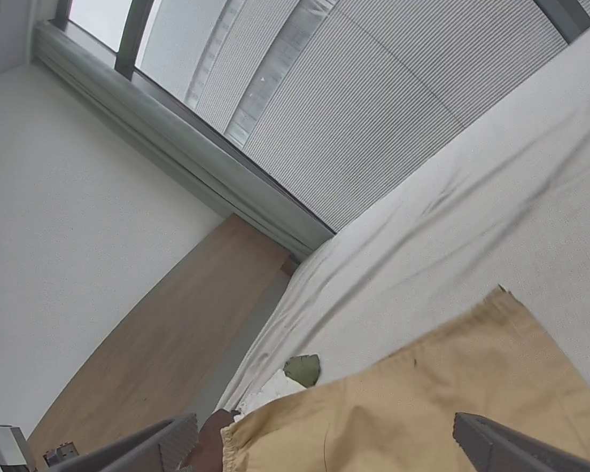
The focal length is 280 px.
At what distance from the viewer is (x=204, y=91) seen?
1366 mm

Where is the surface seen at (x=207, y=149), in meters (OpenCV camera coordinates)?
(-0.429, -0.424, 1.331)

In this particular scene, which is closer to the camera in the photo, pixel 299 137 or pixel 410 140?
pixel 410 140

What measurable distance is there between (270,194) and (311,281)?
1.721 ft

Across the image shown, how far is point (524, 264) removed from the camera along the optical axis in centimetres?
24.8

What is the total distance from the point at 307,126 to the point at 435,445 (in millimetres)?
1253

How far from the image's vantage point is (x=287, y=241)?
1.465m

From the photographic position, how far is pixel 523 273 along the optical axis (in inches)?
9.46

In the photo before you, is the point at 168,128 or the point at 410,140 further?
the point at 168,128

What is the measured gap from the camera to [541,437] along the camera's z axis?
11.1 centimetres

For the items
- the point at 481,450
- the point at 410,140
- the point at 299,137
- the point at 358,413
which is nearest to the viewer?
the point at 481,450

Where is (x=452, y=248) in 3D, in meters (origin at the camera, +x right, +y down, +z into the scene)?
(0.249, 0.014, 0.400)

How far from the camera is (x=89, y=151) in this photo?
134.0 centimetres

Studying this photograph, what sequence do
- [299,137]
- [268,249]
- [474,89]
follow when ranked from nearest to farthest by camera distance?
[474,89]
[299,137]
[268,249]

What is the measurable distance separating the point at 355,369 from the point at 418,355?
134mm

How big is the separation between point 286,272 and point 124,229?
0.845 meters

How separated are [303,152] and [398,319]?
106.0 centimetres

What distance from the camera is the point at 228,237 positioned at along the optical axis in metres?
1.412

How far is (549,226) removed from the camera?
0.811ft

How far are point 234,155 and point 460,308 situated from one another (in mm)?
1336

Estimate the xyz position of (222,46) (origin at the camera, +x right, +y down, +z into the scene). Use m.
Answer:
(-0.352, -0.900, 1.193)

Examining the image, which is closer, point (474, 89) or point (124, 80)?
point (474, 89)

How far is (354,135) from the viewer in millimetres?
1157
